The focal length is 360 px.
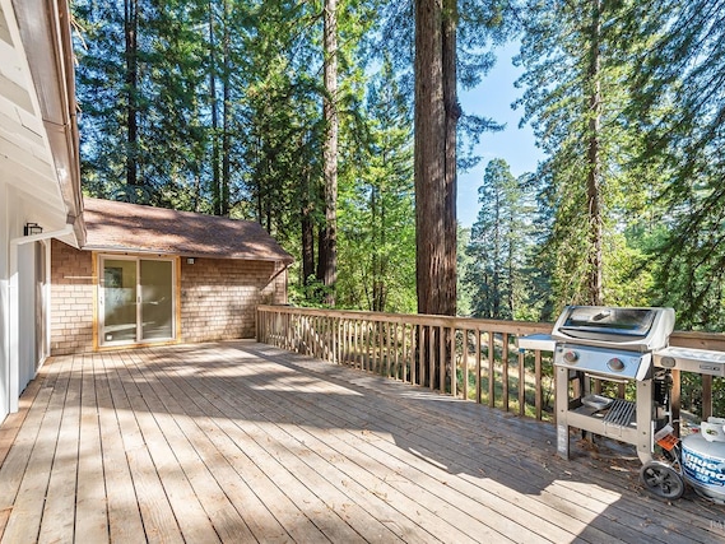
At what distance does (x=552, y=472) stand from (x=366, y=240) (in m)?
14.1

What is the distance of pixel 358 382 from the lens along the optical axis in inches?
186

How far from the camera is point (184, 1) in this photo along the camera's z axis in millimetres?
11916

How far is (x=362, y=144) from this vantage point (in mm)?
10449

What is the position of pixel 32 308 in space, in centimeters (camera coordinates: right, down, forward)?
(-447, 50, 461)

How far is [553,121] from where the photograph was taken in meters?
8.77

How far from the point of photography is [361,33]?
9251 mm

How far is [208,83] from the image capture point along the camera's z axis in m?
14.3

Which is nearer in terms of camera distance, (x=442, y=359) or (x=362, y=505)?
(x=362, y=505)

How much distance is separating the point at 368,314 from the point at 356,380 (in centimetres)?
96

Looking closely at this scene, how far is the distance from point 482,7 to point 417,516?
273 inches

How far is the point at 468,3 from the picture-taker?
563cm

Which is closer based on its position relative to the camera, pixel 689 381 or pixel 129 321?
pixel 689 381

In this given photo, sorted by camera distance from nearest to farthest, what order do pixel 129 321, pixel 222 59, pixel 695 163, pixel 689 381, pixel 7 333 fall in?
pixel 7 333
pixel 695 163
pixel 689 381
pixel 129 321
pixel 222 59

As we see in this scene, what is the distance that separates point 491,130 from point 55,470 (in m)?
9.25

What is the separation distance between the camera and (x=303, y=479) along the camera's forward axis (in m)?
2.31

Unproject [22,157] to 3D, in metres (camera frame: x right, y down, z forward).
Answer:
(-2.53, -0.85, 2.53)

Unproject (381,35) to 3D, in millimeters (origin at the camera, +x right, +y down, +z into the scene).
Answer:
(340, -4378, 6598)

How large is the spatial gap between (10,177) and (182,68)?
11509mm

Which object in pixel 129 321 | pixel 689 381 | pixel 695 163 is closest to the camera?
pixel 695 163

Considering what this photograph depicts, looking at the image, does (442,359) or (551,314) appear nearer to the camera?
(442,359)

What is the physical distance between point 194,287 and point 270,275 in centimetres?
195

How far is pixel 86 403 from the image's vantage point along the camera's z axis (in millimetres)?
3755
